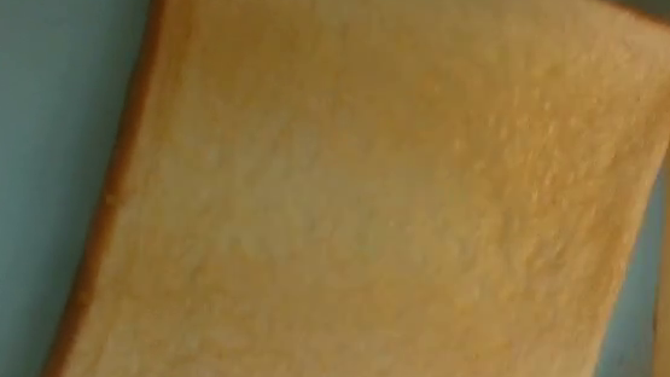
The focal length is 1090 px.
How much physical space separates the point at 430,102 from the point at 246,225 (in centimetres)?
4.0

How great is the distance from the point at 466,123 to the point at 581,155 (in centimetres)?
2.5

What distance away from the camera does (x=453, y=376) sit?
8.11 inches

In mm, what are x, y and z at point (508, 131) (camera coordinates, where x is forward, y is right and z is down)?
(202, 32, -11)

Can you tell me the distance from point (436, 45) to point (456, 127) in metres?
0.015

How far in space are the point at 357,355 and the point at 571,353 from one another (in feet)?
0.148

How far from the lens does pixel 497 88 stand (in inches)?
7.90

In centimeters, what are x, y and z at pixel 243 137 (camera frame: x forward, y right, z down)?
(18.8, -1.6, -0.9)

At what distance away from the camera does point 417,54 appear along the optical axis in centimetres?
19.5

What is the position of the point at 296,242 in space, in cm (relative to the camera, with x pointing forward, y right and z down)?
(19.3, -0.7, 1.0)

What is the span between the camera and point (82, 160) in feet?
0.685

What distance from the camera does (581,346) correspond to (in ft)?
0.702

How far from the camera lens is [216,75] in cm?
18.6

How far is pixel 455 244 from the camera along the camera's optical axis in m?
0.201

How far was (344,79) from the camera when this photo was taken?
19.2 cm

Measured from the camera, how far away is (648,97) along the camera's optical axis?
21.2 centimetres

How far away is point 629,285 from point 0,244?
0.449 feet

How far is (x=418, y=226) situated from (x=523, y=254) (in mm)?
23
